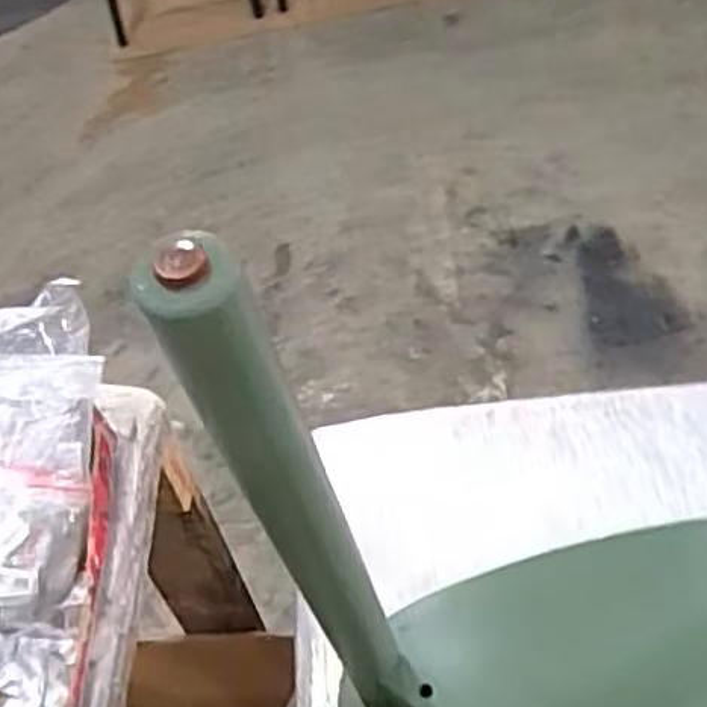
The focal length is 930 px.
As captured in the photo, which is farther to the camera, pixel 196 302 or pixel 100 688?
pixel 100 688

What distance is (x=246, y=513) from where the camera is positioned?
155.5cm

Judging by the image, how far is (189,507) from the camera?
0.792 meters

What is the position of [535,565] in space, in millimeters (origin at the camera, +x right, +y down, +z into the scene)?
(132, 156, 711)

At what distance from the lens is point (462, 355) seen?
68.31 inches

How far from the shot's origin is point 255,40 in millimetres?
2510

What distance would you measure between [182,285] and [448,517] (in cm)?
52.7

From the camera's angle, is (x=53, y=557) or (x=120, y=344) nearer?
(x=53, y=557)

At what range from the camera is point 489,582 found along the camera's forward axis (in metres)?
0.708

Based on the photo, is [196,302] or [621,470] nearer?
[196,302]

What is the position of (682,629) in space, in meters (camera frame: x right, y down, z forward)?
(0.224, 0.189, 0.677)

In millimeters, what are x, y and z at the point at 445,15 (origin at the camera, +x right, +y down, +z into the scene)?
(233, -861, 2387)

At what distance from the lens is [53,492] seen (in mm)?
589

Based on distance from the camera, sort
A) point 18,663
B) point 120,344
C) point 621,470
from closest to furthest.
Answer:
point 18,663 < point 621,470 < point 120,344

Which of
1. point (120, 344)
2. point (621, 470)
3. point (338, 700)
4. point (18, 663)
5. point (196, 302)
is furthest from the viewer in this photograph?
point (120, 344)

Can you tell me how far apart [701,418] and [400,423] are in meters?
0.255

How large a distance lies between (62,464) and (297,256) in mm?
1425

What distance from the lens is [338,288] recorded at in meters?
1.904

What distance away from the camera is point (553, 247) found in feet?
6.152

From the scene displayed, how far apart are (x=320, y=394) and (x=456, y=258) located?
424 millimetres

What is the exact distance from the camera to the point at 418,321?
72.37 inches

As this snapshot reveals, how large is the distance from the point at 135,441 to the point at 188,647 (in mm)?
371

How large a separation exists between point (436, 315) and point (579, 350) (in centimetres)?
28.2
